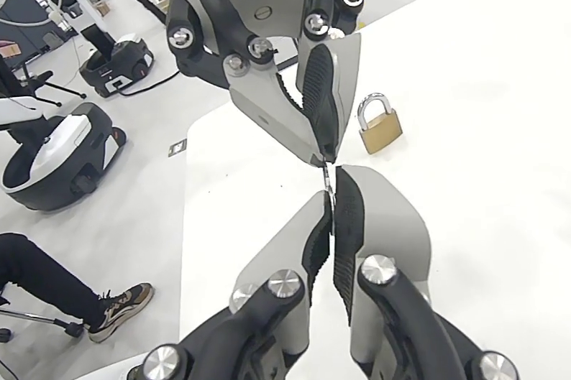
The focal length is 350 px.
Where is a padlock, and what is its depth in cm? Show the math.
Position in the image: (383, 128)
Opposite edges: (360, 127), (397, 115)
Size in pixels = √((397 - 360)² + (127 - 115)²) = 39 px
Physical size ≈ 4.1 cm
Distance = focal length · physical size / size in pixels = 350 · 4.1 / 39 = 36.8 cm
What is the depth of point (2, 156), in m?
3.019
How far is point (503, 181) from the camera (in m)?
0.289
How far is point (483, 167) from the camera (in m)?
0.305
